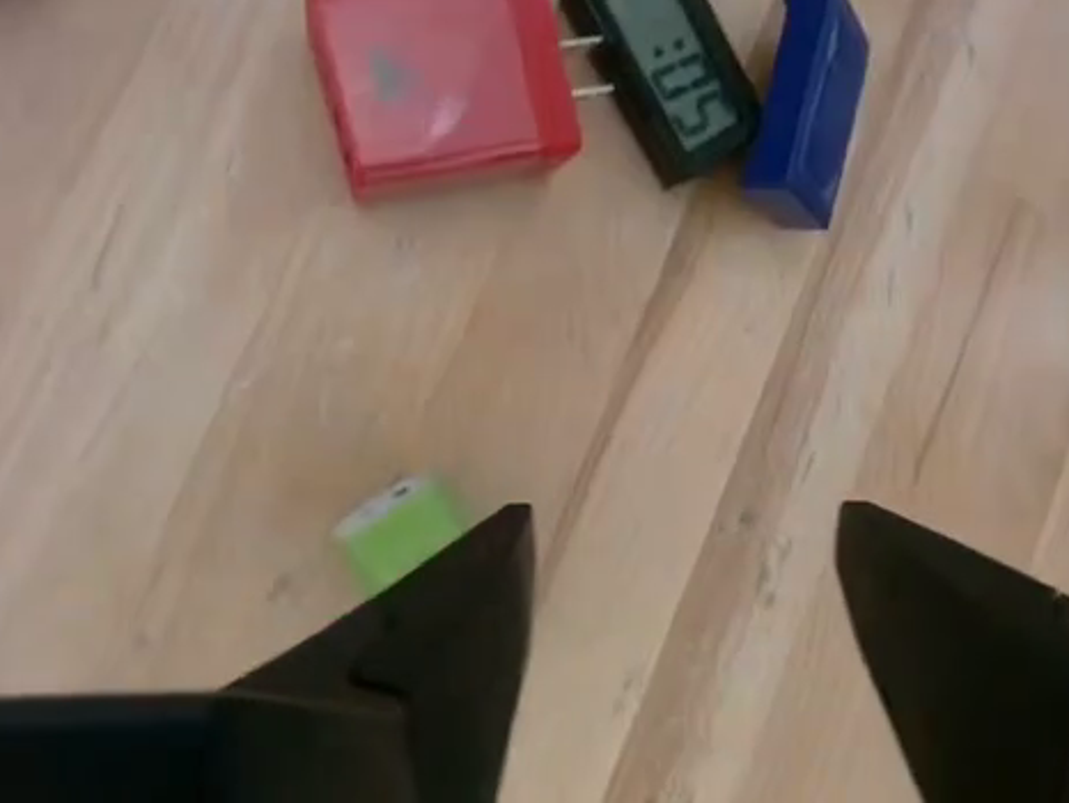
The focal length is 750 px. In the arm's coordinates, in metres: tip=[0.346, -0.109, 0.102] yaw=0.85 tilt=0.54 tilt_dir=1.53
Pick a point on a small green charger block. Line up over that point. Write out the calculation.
Small green charger block: at (407, 524)
Going straight down, the gripper lands at: (494, 461)
Error right in the image: about -0.027 m
Error up in the image: about -0.010 m
Image right, in the arm's axes = (cos(yaw), sin(yaw)) = (cos(0.85), sin(0.85)) = (0.660, 0.751)
Image up, in the arm's axes = (-sin(yaw), cos(yaw)) = (-0.751, 0.660)
Move = error right * image right + error up * image up = -0.027 * (0.660, 0.751) + (-0.010) * (-0.751, 0.660) = (-0.010, -0.027) m
Goal = tip + move = (0.346, -0.109) + (-0.010, -0.027) = (0.336, -0.136) m
Distance to move = sqrt((-0.010)^2 + (-0.027)^2) = 0.029 m
Lined up to begin with (within 0.02 m)? 0.029 >= 0.02, so no
